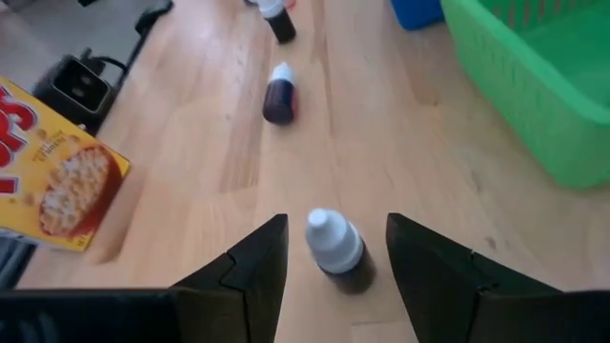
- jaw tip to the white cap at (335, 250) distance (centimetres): 1.2
